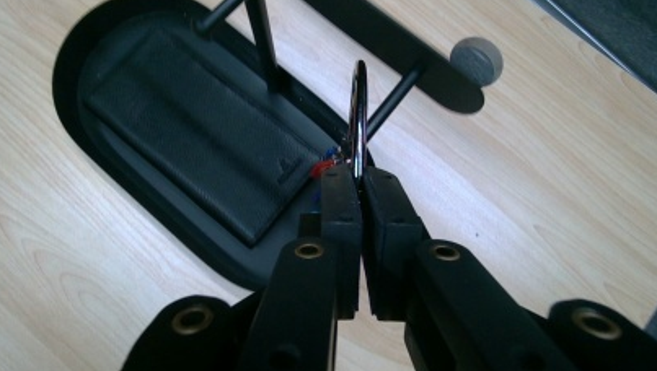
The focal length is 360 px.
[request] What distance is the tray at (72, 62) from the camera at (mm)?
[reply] 293 mm from the camera.
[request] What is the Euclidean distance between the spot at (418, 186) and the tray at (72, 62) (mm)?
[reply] It's about 311 mm.
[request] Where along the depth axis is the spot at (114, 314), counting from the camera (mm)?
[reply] Around 285 mm.
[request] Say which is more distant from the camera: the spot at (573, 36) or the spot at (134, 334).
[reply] That's the spot at (573, 36).
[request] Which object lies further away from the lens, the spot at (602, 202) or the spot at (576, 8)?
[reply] That would be the spot at (576, 8).
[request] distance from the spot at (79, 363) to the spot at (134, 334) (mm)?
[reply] approx 47 mm
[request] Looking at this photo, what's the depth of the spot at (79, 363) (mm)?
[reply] It's roughly 280 mm from the lens.
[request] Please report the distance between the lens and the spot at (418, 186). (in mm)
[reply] About 309 mm from the camera.
